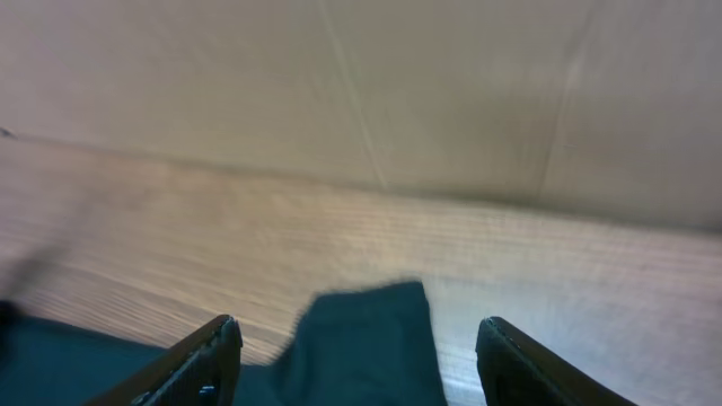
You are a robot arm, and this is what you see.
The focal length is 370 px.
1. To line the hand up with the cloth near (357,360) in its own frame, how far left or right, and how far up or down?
Left: 0.1 cm, then down: 15.8 cm.
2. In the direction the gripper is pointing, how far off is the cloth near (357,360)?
About 13.4 cm.
